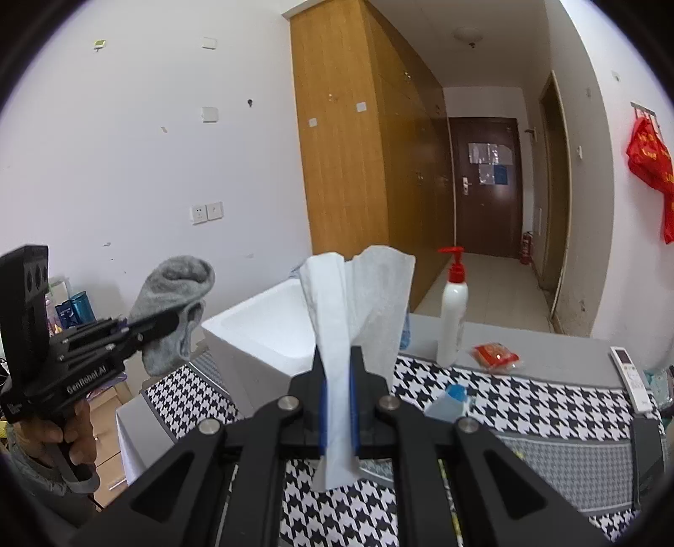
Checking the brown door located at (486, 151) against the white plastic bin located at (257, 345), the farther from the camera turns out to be the brown door.
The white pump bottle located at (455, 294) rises 15.9 cm from the tabletop.
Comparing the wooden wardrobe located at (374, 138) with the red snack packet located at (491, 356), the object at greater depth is the wooden wardrobe.
